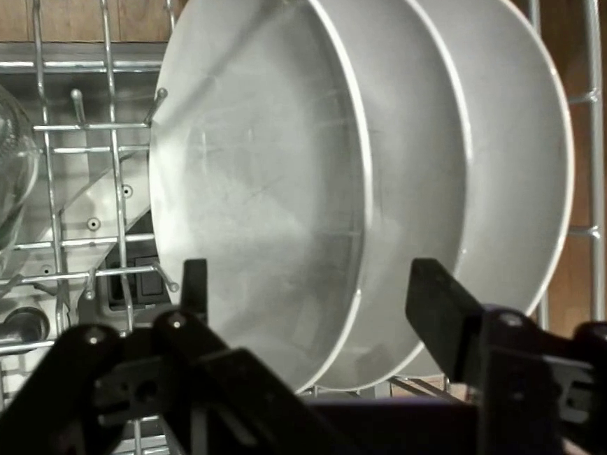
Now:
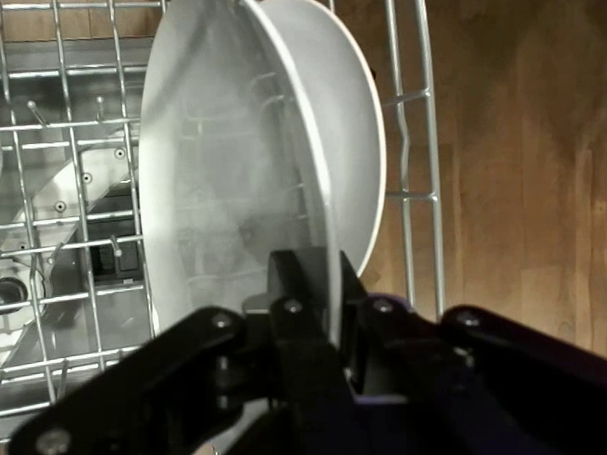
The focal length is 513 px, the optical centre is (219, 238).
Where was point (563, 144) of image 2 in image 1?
out of view
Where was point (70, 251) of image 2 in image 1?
[103, 279]
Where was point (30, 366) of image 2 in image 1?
hidden
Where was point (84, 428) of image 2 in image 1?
on the gripper
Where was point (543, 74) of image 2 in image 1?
hidden
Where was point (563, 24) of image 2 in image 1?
out of view
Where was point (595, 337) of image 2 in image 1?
out of view
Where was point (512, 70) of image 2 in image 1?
hidden
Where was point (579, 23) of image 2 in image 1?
out of view
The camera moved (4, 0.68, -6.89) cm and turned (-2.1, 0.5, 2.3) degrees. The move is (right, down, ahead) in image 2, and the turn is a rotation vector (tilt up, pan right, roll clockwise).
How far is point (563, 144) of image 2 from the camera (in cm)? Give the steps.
Same point in image 1: out of view, so can't triangulate
Depth by eye ~ 116.9 cm
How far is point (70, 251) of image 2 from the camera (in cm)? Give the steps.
Same point in image 1: (103, 279)
Lens distortion: small
Corrected for the turn = (103, 279) rotated by (2.1, -0.5, -2.3) degrees = (100, 265)
Shift in x = 100 - 70 = 30 px
Pixels from centre = 100 - 219 = -119 px
Depth = (focal length * move right - pixels from centre * move ahead) / shift = (513 * 4 - (-119) * (-6.89)) / 30 = (2052 - 819.91) / 30 = 1232.09 / 30 = 41.1 cm
